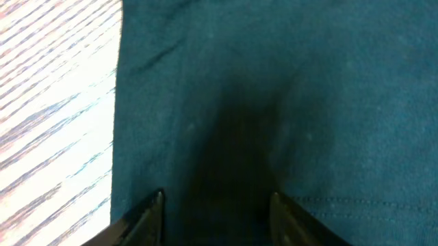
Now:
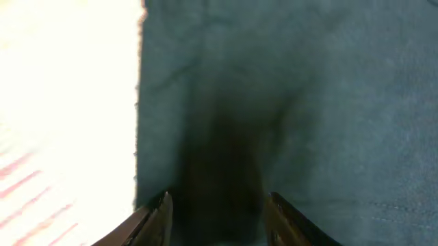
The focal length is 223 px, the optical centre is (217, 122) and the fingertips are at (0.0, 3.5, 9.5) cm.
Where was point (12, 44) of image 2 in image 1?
out of view
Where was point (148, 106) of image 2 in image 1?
[128, 88]
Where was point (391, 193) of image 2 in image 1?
[403, 191]
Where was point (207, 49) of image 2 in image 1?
[194, 27]
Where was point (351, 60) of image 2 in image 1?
[358, 38]
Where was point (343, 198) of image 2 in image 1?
[348, 196]
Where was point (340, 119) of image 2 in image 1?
[345, 106]
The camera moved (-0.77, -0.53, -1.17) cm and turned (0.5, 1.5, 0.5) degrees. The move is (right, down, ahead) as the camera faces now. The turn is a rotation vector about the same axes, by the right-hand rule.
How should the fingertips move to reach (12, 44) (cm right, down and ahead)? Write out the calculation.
Same point in image 1: out of view, so can't triangulate
Depth ≈ 10.5 cm
Right of the camera = (x - centre x) · depth / focal length = (12 - 217) · 10.5 / 223 = -9.7 cm
Down from the camera = (y - centre y) · depth / focal length = (44 - 122) · 10.5 / 223 = -3.7 cm
Offset = (right, down, depth) - fingertips = (-9.7, -3.7, 10.5) - (0.0, 3.5, 9.5) = (-9.7, -7.2, 1.0) cm
Between the fingers? no
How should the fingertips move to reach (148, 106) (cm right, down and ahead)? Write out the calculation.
Same point in image 1: (128, 88)
Lens distortion: small
Without the rotation = (128, 88) rotated by (-0.5, -1.5, -0.5) degrees = (121, 90)
Shift in x = 121 - 148 = -27 px
Pixels from centre = 121 - 217 = -96 px
Depth = (focal length · move right - pixels from centre · move ahead) / shift = (223 · (-0.77) - (-96) · (-1.17)) / (-27) = (-171.71 - 112.32) / (-27) = -284.03 / (-27) = 10.5 cm
Right of the camera = (x - centre x) · depth / focal length = (148 - 217) · 10.5 / 223 = -3.2 cm
Down from the camera = (y - centre y) · depth / focal length = (106 - 122) · 10.5 / 223 = -0.8 cm
Offset = (right, down, depth) - fingertips = (-3.2, -0.8, 10.5) - (0.0, 3.5, 9.5) = (-3.2, -4.3, 1.0) cm
Between the fingers? no
